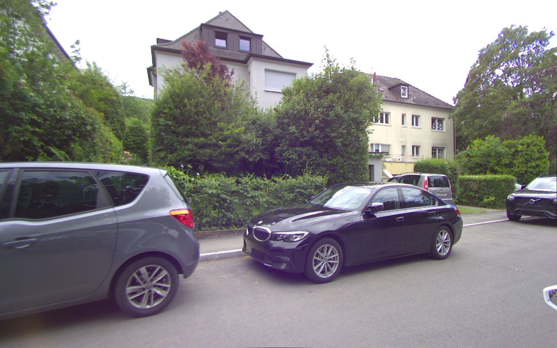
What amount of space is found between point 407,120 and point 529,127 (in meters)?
9.37

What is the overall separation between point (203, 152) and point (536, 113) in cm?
2412

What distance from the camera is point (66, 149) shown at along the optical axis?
5858mm

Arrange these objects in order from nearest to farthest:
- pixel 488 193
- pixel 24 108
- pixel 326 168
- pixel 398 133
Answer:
pixel 24 108 → pixel 326 168 → pixel 488 193 → pixel 398 133

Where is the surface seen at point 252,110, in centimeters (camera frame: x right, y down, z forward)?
(-144, -320, 1456)

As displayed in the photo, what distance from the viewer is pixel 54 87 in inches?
243

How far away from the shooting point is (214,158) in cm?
1137

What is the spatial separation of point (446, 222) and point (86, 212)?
600cm

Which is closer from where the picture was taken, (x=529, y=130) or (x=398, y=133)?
(x=529, y=130)

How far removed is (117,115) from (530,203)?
624 inches

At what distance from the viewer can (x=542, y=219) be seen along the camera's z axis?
412 inches

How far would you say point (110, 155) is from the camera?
791cm

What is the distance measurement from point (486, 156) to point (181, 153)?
22234 mm

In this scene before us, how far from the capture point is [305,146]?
11876mm

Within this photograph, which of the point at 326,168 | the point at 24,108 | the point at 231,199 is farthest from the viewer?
the point at 326,168

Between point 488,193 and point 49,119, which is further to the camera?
point 488,193

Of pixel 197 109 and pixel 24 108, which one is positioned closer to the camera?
pixel 24 108

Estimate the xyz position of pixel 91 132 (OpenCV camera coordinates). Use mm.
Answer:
(-4075, -904, 6157)

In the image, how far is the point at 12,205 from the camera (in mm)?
2588

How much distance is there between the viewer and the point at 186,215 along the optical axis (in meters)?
3.46

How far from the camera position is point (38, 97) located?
18.9ft

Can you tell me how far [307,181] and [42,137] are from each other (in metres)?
6.19

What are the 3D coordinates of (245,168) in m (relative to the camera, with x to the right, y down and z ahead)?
(-1.73, -0.34, 14.07)
